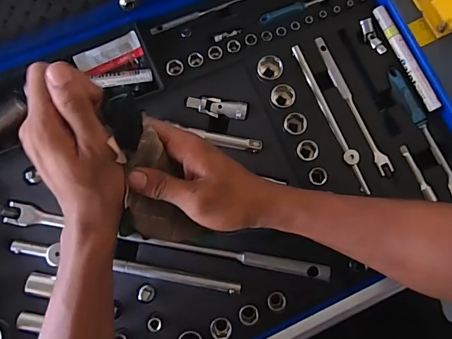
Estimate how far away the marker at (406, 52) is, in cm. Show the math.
Opposite edges: (376, 7), (436, 109)
Real size parallel to the image plane ≈ 14.0 cm
Size in pixels = √((436 - 376)² + (109 - 7)²) = 118 px
Focal length ≈ 380 px
Depth = focal length · real size / size in pixels = 380 · 14.0 / 118 = 45.1 cm
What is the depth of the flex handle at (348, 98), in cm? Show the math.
Opposite edges: (315, 40), (389, 175)
Real size parallel to the image plane ≈ 18.3 cm
Size in pixels = √((389 - 315)² + (175 - 40)²) = 154 px
Depth = focal length · real size / size in pixels = 380 · 18.3 / 154 = 45.2 cm
